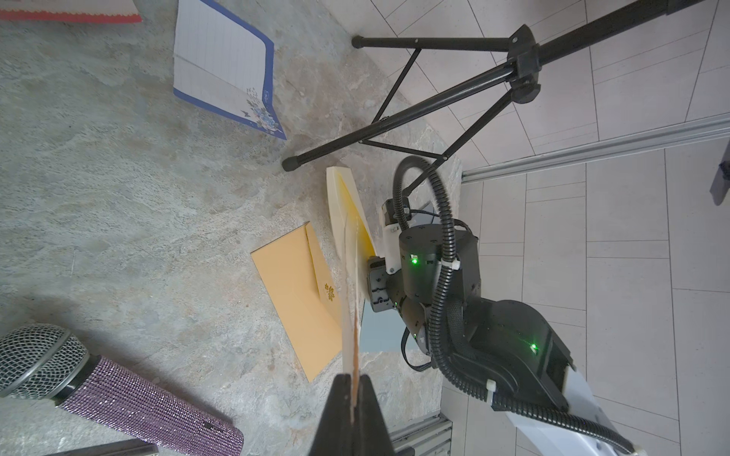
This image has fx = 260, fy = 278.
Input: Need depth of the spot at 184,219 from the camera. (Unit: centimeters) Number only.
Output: 29.2
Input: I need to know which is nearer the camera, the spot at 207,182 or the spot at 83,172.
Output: spot at 83,172
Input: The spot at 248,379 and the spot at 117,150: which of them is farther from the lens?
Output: spot at 248,379
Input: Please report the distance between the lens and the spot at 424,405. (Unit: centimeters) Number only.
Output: 65.3
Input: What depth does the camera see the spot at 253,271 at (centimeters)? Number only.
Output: 34.7
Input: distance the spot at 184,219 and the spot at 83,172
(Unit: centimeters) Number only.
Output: 8.8
